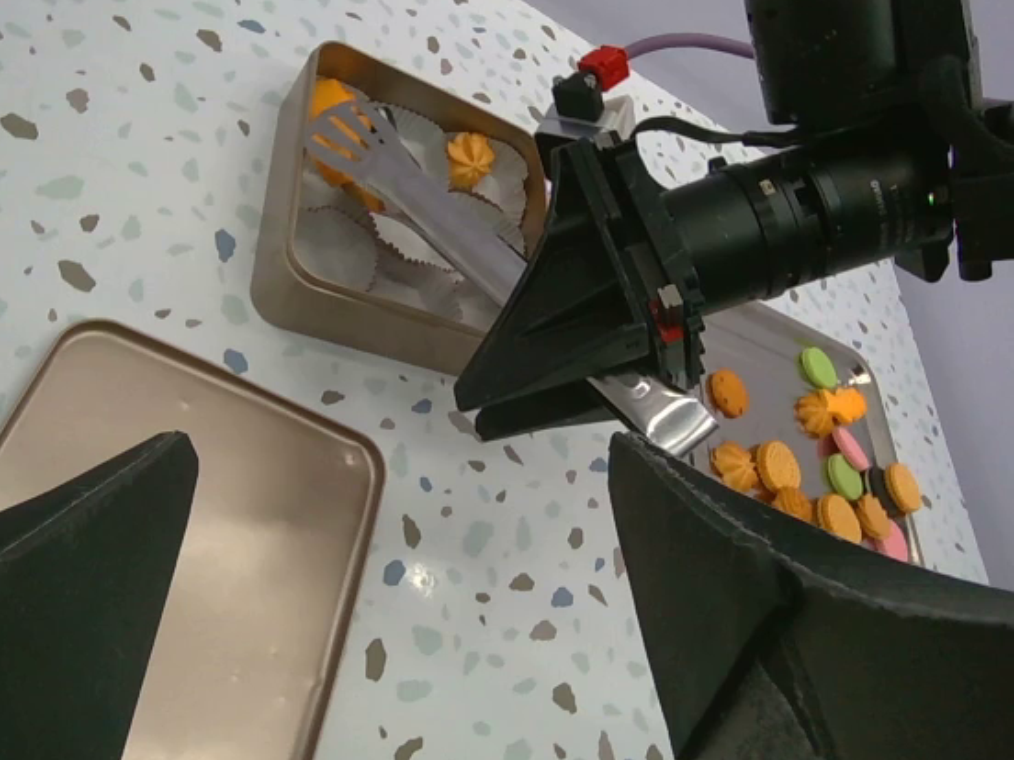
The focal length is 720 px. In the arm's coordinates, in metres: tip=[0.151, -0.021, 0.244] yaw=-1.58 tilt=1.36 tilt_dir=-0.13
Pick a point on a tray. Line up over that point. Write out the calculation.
Tray: pixel (239, 676)
Where the gripper would land: (152, 589)
Error right in the image ≈ 0.045 m
Error up in the image ≈ -0.036 m
Image right, in the arm's axes = (cos(yaw), sin(yaw)) = (cos(-1.58), sin(-1.58)) = (-0.009, -1.000)
Image up, in the arm's axes = (-sin(yaw), cos(yaw)) = (1.000, -0.009)
Move = error right * image right + error up * image up = 0.045 * (-0.009, -1.000) + (-0.036) * (1.000, -0.009) = (-0.036, -0.045) m
Goal = tip + move = (0.151, -0.021) + (-0.036, -0.045) = (0.115, -0.066) m
Length of the move = sqrt((-0.036)^2 + (-0.045)^2) = 0.058 m
Lined up to begin with (within 0.02 m)? 0.058 >= 0.02, so no
